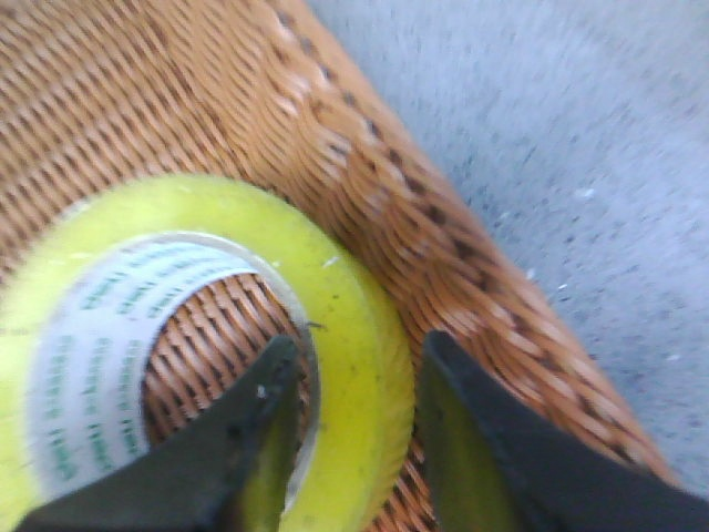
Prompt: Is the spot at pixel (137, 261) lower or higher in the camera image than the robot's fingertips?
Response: higher

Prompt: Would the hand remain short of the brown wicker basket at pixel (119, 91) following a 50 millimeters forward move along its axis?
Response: yep

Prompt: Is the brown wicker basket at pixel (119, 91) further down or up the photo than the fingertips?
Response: up

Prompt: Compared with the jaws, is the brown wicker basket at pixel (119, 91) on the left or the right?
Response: left

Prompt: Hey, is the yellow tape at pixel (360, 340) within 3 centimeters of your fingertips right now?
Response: yep

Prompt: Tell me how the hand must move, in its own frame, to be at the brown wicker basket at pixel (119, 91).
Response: left by 92 millimeters, up by 52 millimeters, forward by 131 millimeters

